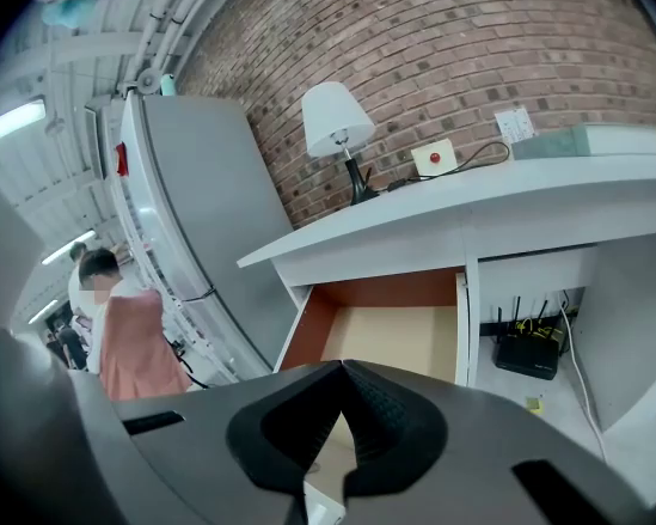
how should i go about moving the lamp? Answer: hold it by its dark base rather than the shade, and watch out for any cord.
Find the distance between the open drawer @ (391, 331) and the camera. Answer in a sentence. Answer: The open drawer @ (391, 331) sits about 12.2 inches away.
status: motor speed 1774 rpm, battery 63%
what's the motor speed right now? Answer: 1774 rpm
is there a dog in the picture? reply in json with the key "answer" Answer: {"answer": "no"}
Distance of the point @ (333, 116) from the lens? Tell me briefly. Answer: Around 15.3 inches.
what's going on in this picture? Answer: a black gripper is in front of a white desk with an open drawer, with a lamp on top, a brick wall behind it and people off to the left.
